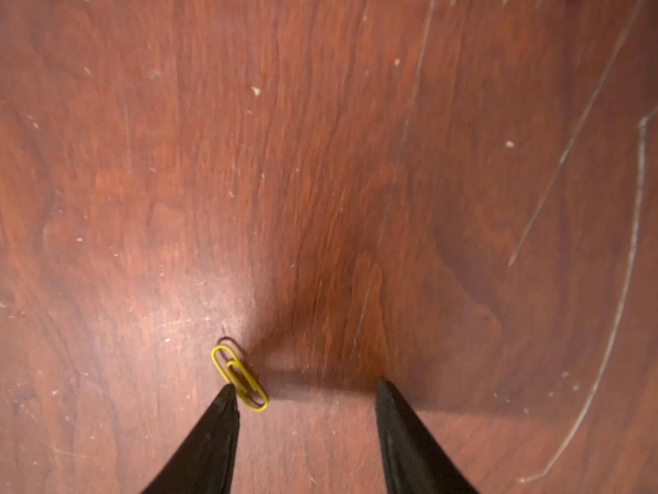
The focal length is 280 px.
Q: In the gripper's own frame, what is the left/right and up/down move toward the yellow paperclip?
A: left: 2.8 cm / up: 0.4 cm
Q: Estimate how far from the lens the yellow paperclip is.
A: around 9.8 cm
